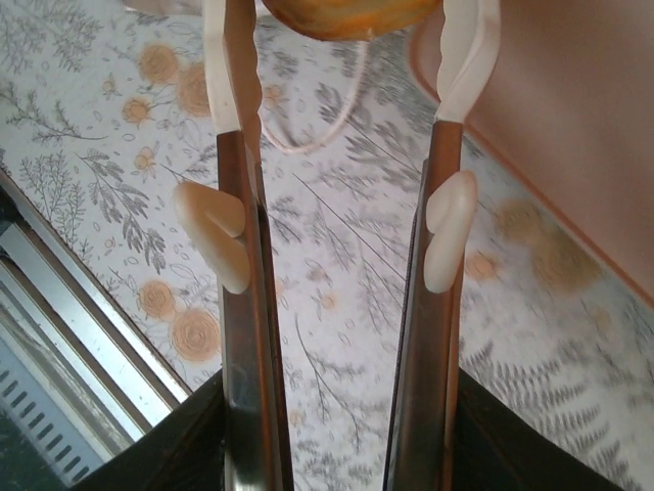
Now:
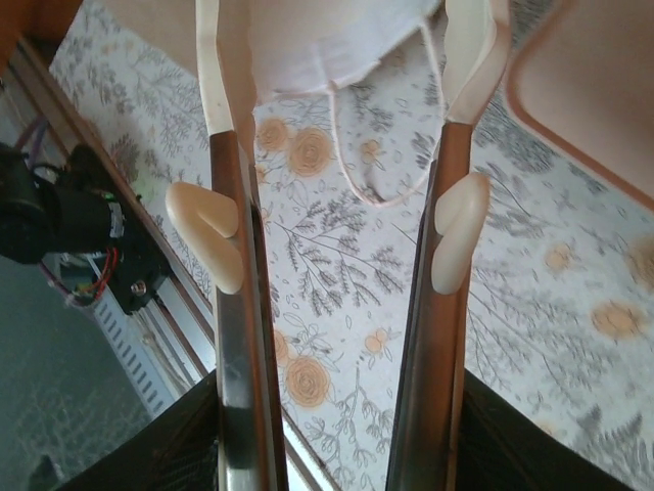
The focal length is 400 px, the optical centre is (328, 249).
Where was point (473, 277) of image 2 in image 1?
[368, 228]
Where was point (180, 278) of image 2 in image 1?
[32, 224]
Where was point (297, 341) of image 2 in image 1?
[186, 293]
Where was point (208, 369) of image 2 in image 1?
[78, 331]
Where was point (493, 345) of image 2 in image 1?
[382, 290]
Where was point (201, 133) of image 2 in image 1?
[62, 50]
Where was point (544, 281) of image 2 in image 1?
hidden
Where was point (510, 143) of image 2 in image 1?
[407, 105]
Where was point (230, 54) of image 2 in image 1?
moved
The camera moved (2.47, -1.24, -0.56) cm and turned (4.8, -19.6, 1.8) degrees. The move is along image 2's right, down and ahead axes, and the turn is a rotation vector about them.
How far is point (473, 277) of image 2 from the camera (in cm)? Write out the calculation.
In image 1: (368, 228)
Lens distortion: small
Without the rotation = (368, 228) rotated by (-4.8, 19.6, -1.8) degrees = (517, 258)
Disparity in x = 517 - 473 = 44 px
Pixels from centre = 517 - 328 = 189 px
Depth = (focal length * move right - pixels from centre * move ahead) / disparity = (400 * 2.47 - 189 * (-0.56)) / 44 = (988 - (-105.84)) / 44 = 1093.84 / 44 = 24.9 cm
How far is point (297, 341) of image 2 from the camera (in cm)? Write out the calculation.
In image 1: (186, 293)
Lens distortion: small
Without the rotation = (186, 293) rotated by (-4.8, 19.6, -1.8) degrees = (329, 326)
Disparity in x = 329 - 297 = 32 px
Pixels from centre = 329 - 328 = 1 px
Depth = (focal length * move right - pixels from centre * move ahead) / disparity = (400 * 2.47 - 1 * (-0.56)) / 32 = (988 - (-0.56)) / 32 = 988.56 / 32 = 30.9 cm
